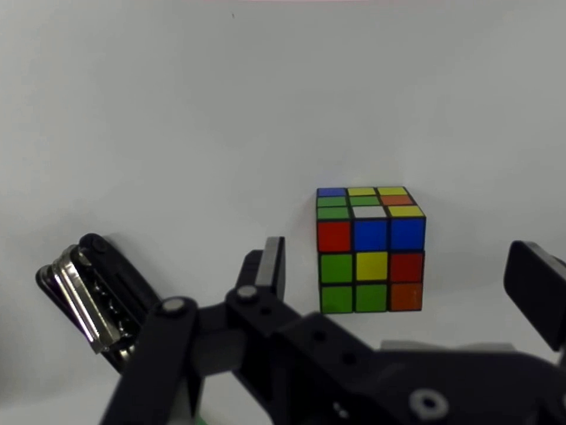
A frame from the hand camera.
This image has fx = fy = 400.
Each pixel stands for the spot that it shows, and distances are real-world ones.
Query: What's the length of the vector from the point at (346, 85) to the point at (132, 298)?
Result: 17.9 centimeters.
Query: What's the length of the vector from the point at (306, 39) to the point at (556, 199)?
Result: 17.6 centimeters.
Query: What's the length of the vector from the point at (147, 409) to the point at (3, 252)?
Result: 24.8 centimeters.
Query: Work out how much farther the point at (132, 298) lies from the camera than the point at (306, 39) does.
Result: 3.7 centimeters.
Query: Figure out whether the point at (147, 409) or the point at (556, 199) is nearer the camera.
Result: The point at (147, 409).
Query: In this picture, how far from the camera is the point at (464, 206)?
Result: 24.0 centimeters.
